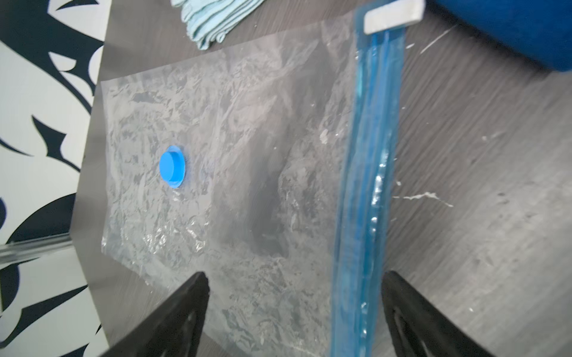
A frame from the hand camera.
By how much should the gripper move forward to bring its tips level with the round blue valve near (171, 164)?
6.5 inches
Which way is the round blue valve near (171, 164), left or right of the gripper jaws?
left
